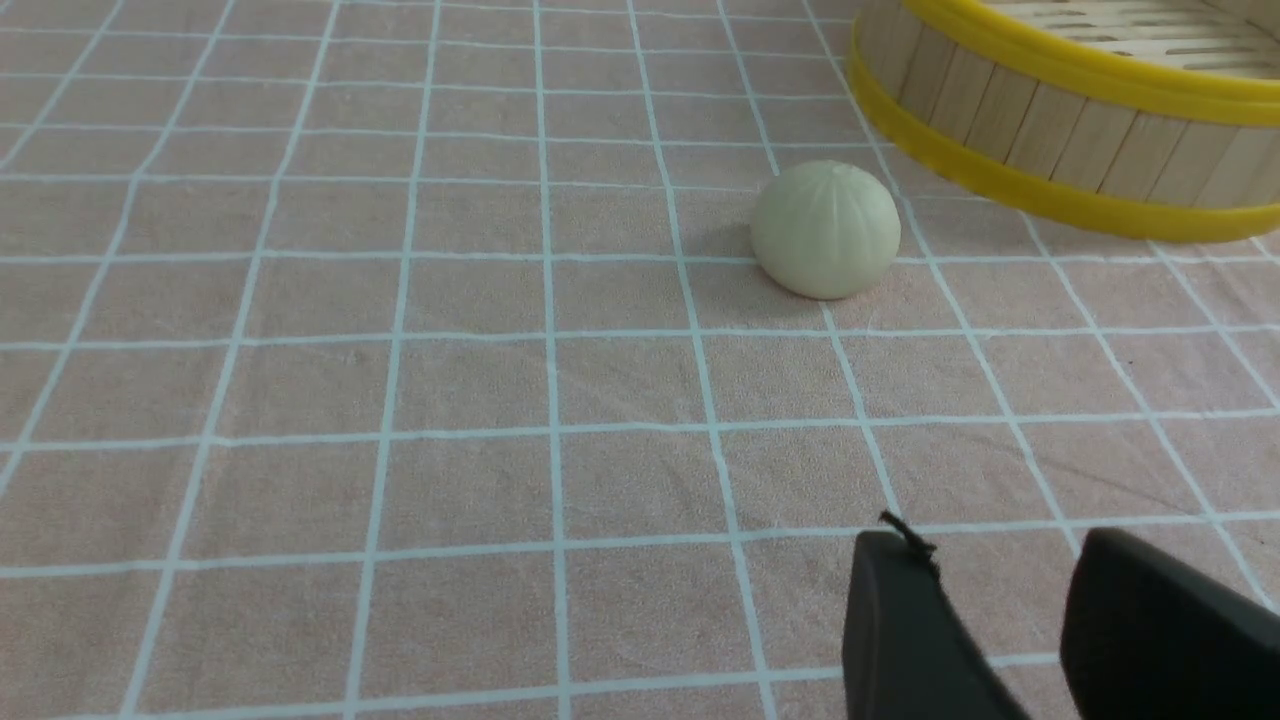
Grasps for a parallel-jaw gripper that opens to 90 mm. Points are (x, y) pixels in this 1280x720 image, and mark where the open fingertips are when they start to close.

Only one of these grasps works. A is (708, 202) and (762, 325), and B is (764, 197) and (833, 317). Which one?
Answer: B

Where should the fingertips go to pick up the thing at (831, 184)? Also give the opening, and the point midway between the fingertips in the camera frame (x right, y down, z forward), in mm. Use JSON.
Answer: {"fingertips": [[734, 211], [904, 295]], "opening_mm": 69, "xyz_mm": [60, -42, 320]}

